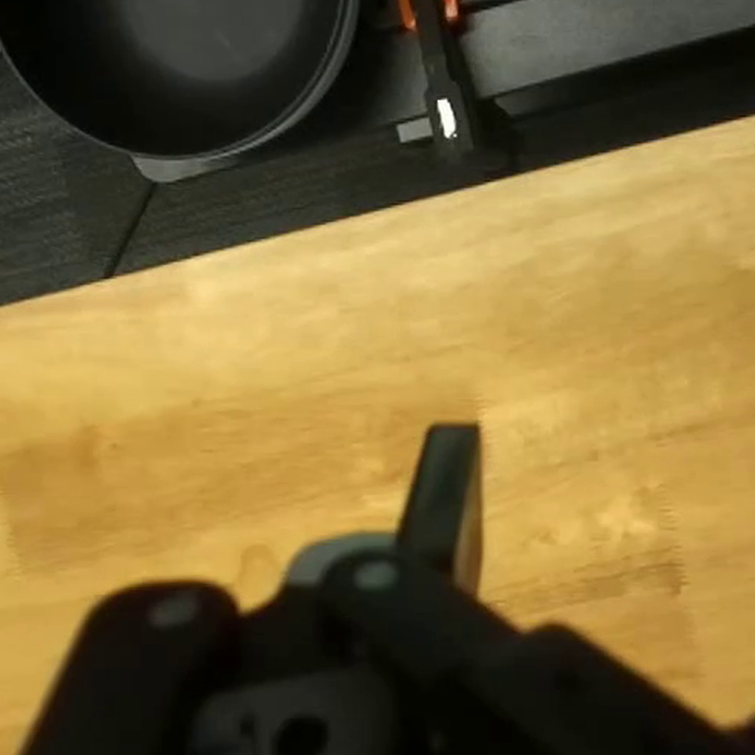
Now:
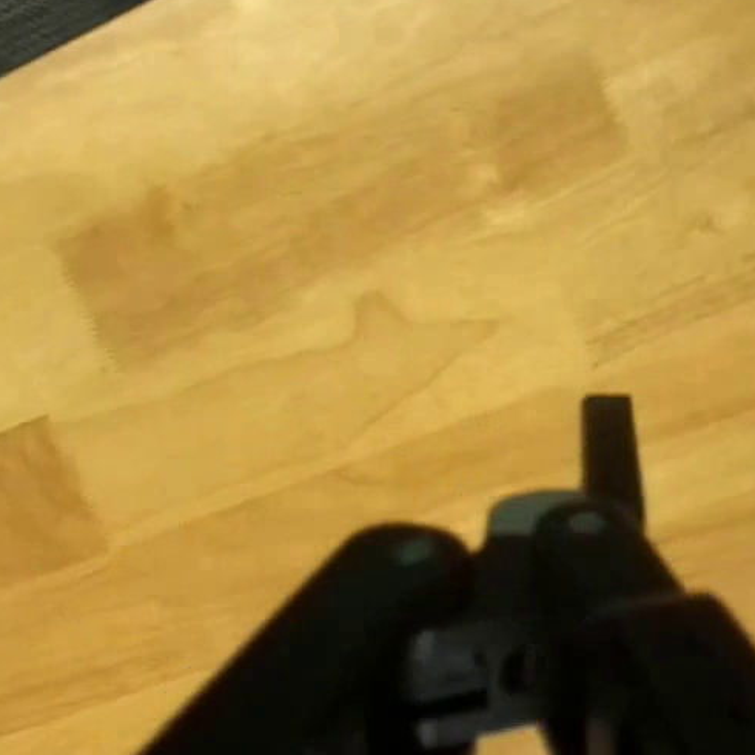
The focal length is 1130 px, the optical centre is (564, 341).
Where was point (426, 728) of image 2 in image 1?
on the gripper
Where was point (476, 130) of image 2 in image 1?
[370, 429]
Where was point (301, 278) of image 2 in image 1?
[200, 522]
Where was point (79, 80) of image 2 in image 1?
[42, 328]
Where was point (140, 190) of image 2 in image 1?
[76, 426]
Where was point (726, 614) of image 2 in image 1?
on the gripper
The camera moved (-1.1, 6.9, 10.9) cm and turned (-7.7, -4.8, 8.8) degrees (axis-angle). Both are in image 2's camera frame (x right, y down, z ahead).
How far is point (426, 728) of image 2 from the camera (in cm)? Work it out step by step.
In image 1: it moves with the camera, so can't triangulate
Depth ≈ 11.6 cm
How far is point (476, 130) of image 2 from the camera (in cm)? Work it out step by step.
In image 1: (370, 429)
Lens distortion: small
With the camera's turn undone = (370, 429) rotated by (7.7, 4.8, -8.8) degrees = (470, 298)
Parallax in y = 298 − 130 = 168 px
Pixels from centre = 298 − 341 = -43 px
Depth = (focal length × move down − pixels from centre × move ahead) / parallax = (1130 × 6.9 − (-43) × 10.9) / 168 = (7797 − (-468.7)) / 168 = 8265.7 / 168 = 49.2 cm
